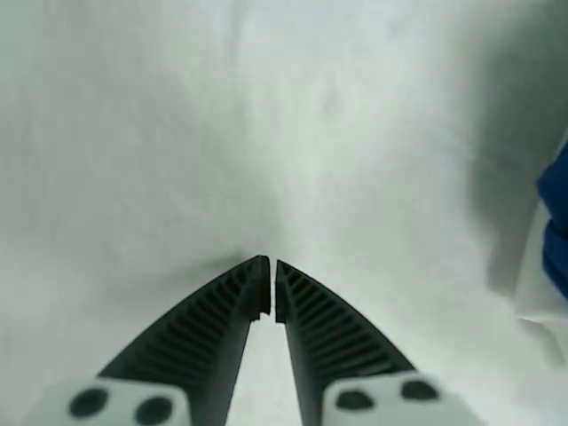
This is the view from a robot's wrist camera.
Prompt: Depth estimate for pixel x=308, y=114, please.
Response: Somewhere near 0.123 m.

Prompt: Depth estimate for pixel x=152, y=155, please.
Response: Somewhere near 0.117 m.

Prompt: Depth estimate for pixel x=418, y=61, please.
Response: Somewhere near 0.126 m.

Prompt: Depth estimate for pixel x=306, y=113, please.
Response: Somewhere near 0.123 m.

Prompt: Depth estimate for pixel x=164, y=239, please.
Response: Somewhere near 0.120 m.

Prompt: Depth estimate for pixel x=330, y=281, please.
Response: Somewhere near 0.130 m.

